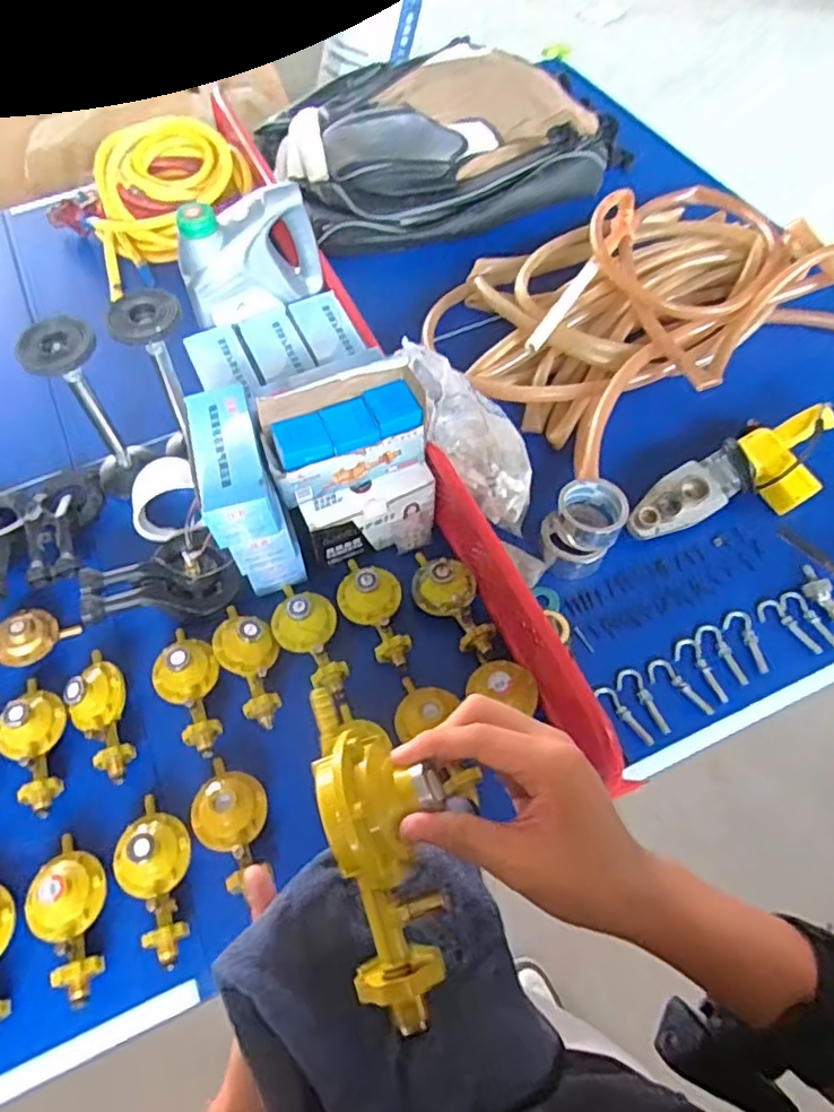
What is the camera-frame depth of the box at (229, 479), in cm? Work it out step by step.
Opposite edges: (207, 390), (253, 537)
Real size across the line of sight ≈ 18.5 cm
Size in the image = √((253 − 207)² + (537 − 390)²) = 154 px
Focal length ≈ 660 px
Depth = focal length × real size ÷ size in the image = 660 × 18.5 ÷ 154 = 79.3 cm
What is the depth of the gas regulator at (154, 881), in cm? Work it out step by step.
Opposite edges: (153, 796), (148, 949)
Real size across the line of sight ≈ 16.7 cm
Size in the image = √((153 − 148)² + (949 − 796)²) = 153 px
Depth = focal length × real size ÷ size in the image = 660 × 16.7 ÷ 153 = 72.0 cm
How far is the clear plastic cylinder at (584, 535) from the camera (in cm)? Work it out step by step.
Opposite edges: (610, 481), (556, 573)
Real size across the line of sight ≈ 14.4 cm
Size in the image = √((610 − 556)² + (573 − 481)²) = 107 px
Depth = focal length × real size ÷ size in the image = 660 × 14.4 ÷ 107 = 88.8 cm
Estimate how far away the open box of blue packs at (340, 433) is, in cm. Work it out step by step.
Opposite edges: (265, 453), (426, 401)
Real size across the line of sight ≈ 21.0 cm
Size in the image = √((426 − 265)² + (453 − 401)²) = 169 px
Depth = focal length × real size ÷ size in the image = 660 × 21.0 ÷ 169 = 82.0 cm
